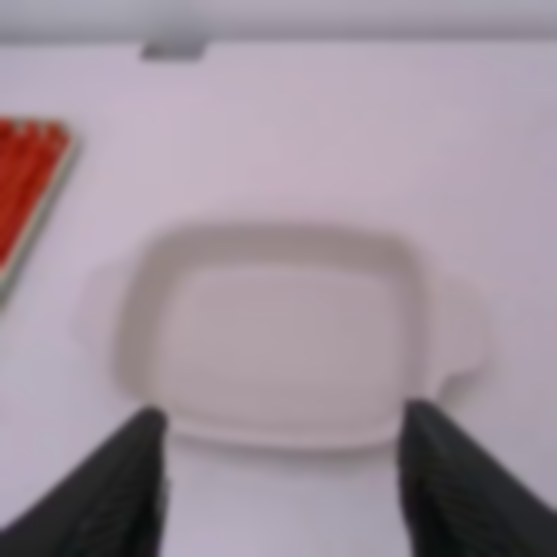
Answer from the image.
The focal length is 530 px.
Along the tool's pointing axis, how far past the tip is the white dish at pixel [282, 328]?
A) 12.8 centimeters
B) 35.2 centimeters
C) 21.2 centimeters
C
